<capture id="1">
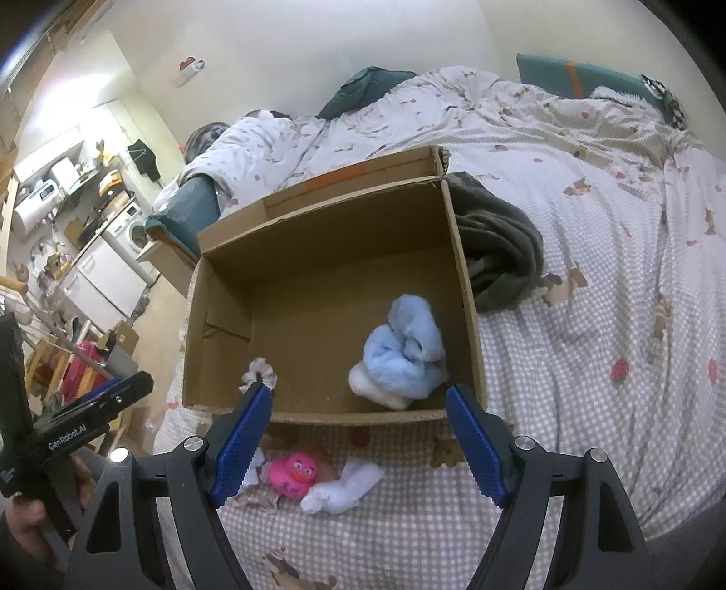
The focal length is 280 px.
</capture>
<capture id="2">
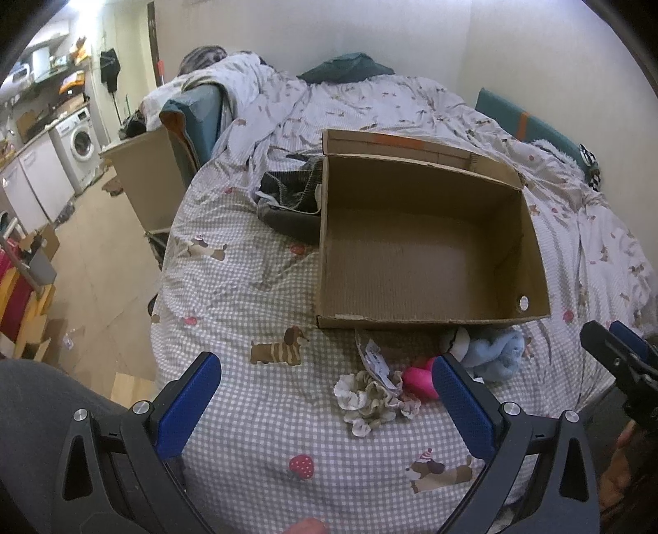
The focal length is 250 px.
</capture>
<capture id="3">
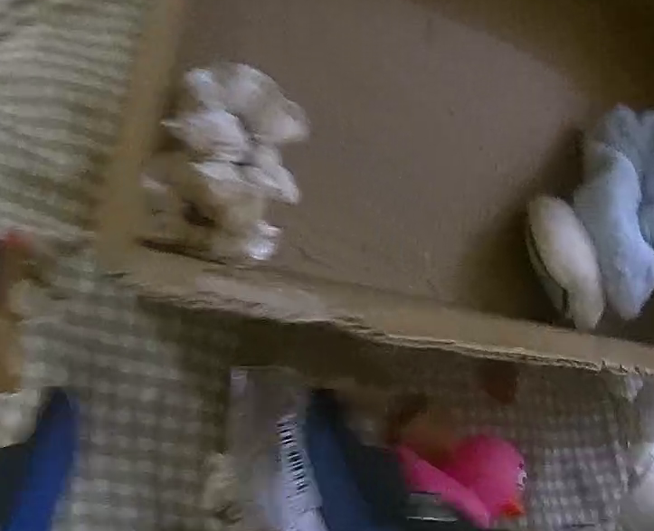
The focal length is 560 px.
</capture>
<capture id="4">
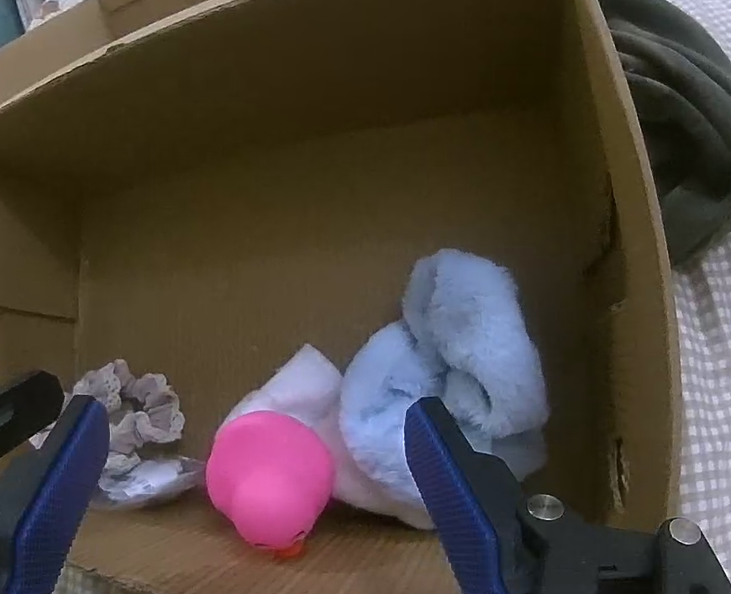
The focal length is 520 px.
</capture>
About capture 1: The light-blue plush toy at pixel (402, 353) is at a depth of 9.8 inches.
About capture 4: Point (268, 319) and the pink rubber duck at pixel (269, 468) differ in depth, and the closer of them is the pink rubber duck at pixel (269, 468).
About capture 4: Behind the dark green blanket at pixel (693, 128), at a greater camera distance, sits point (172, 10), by 4.9 inches.
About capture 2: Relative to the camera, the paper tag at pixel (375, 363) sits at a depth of 8.9 inches.
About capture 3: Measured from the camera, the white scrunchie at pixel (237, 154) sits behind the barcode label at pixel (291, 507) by 1.6 inches.
